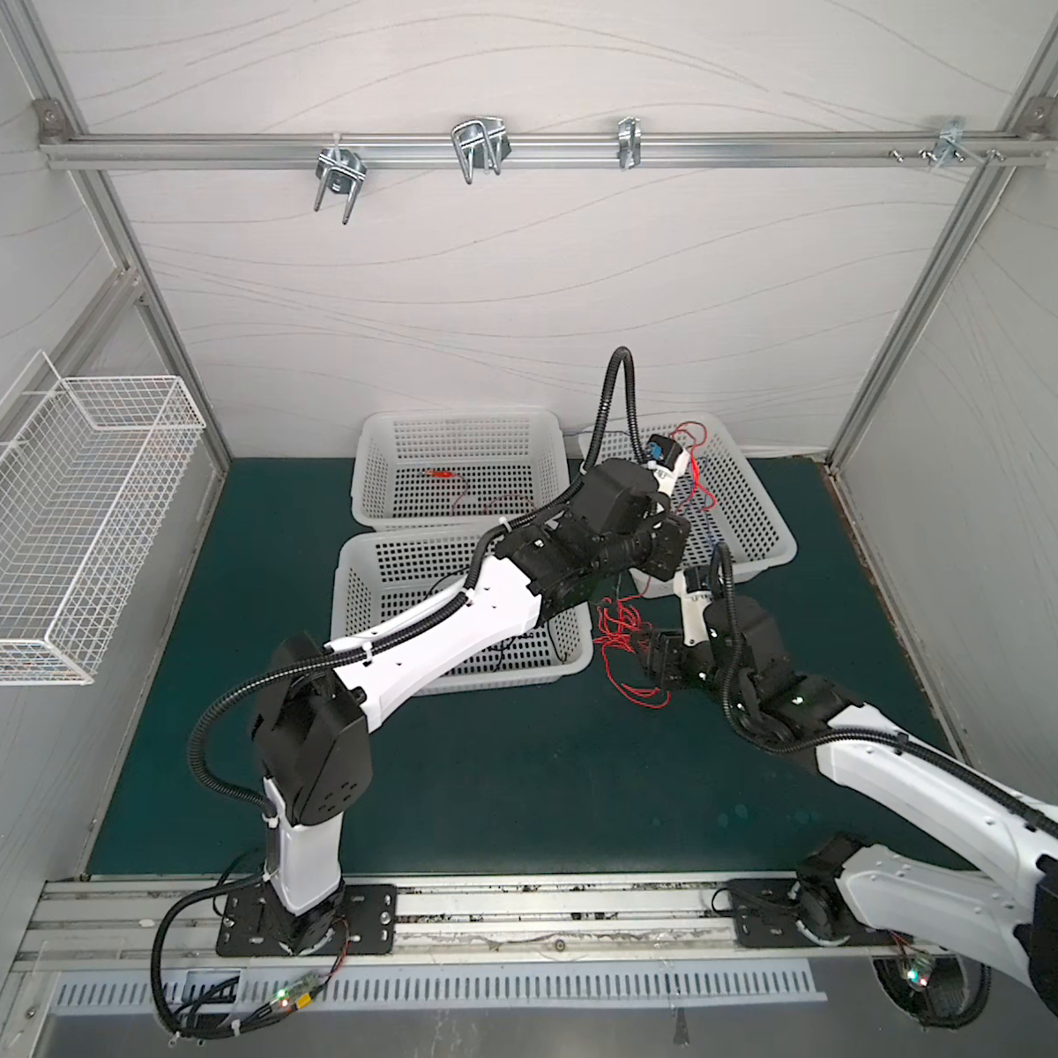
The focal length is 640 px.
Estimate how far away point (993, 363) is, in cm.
89.1
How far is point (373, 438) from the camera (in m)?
1.16
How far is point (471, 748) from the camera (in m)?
0.90
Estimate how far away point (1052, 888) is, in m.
0.42
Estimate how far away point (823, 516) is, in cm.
117.0
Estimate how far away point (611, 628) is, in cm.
88.3
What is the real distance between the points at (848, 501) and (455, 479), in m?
0.76
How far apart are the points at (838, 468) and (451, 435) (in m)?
0.77
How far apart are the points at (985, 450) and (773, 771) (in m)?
0.54
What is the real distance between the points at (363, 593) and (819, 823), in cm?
70.6
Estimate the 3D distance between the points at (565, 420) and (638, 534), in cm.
56.5
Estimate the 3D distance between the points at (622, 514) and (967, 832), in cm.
35.5
